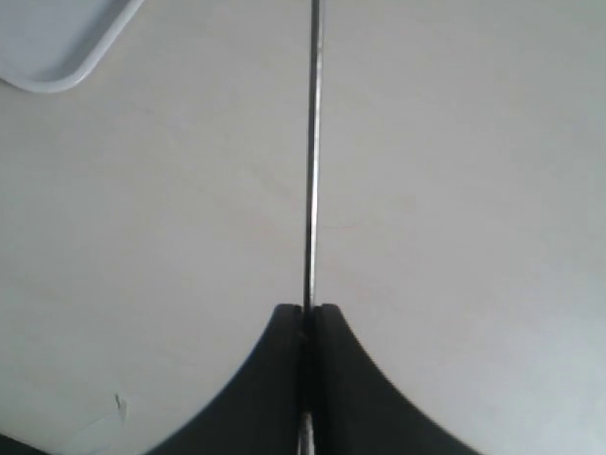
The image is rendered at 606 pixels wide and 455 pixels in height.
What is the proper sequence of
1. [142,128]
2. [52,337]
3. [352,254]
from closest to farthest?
[52,337] → [142,128] → [352,254]

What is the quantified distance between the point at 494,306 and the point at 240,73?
9.71 inches

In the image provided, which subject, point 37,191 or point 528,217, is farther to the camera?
point 528,217

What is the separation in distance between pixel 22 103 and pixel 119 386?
0.182m

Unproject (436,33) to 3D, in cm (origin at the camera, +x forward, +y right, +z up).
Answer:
(36.8, 10.3, 15.0)

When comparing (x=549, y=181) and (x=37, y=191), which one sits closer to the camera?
(x=37, y=191)

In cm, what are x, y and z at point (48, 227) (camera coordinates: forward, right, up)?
(29.4, -15.4, 0.0)

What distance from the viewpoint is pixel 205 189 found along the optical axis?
317mm

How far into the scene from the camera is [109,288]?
0.298 meters

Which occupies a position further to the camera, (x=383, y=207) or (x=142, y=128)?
(x=383, y=207)

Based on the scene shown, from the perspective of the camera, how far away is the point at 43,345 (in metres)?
0.288

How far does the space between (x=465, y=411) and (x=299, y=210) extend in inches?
7.14

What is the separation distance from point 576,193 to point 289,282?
0.787 feet

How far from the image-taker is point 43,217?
0.294 m

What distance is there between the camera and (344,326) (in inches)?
4.11

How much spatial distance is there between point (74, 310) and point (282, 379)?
250mm

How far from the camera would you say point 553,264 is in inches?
14.54

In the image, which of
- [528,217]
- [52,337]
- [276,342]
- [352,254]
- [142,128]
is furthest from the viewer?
[528,217]

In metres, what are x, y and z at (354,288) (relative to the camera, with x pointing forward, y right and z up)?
(0.333, 0.036, -0.042)

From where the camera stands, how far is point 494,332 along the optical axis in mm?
353

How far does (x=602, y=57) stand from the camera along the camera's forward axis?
401 mm

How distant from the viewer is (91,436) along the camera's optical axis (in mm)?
289

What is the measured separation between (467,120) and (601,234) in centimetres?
14.0
